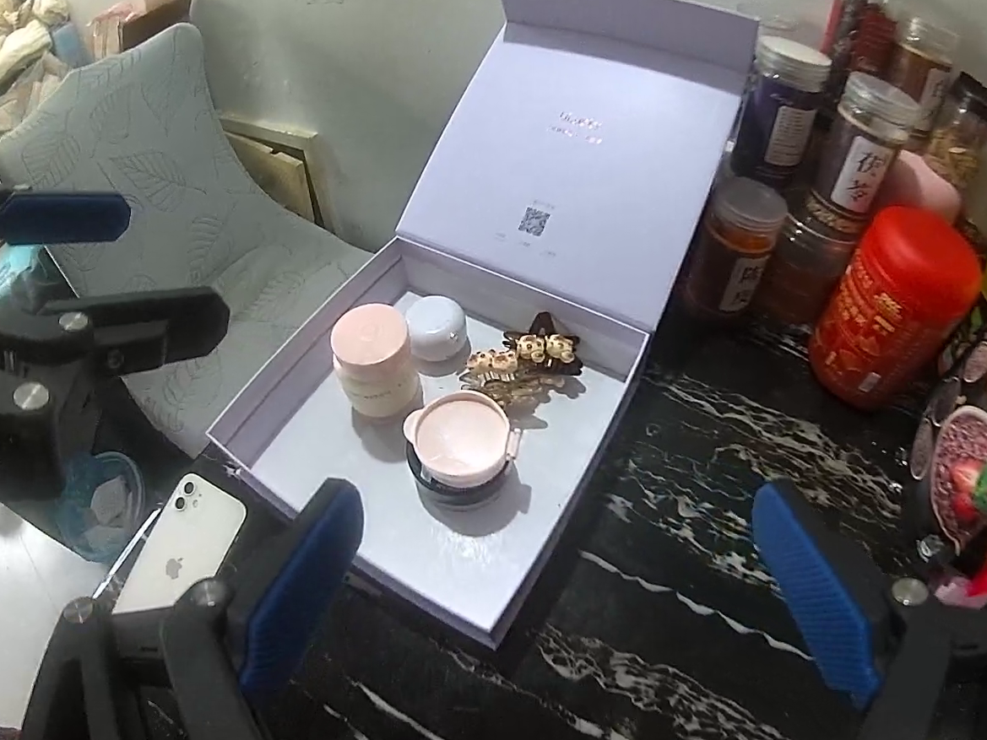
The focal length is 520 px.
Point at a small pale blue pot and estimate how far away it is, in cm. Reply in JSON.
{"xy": [437, 327], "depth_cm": 37.4}
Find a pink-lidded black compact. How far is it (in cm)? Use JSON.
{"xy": [463, 444], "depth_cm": 30.0}
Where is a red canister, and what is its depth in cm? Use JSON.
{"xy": [890, 318], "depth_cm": 31.8}
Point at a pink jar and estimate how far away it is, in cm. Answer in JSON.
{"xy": [374, 357], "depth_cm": 29.7}
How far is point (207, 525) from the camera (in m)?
0.289
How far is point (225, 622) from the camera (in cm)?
6.2
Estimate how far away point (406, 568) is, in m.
0.295
